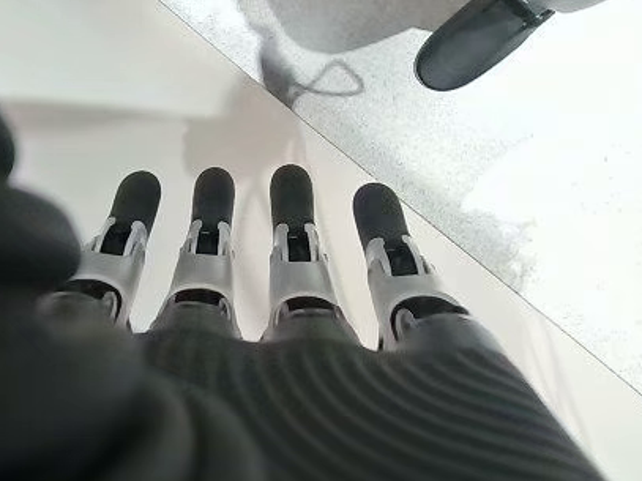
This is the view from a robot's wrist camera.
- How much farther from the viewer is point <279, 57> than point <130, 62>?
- Around 10.4 in
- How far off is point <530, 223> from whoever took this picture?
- Around 23.3 in
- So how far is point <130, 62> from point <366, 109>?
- Around 13.0 in
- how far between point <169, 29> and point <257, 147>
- Around 7.3 in
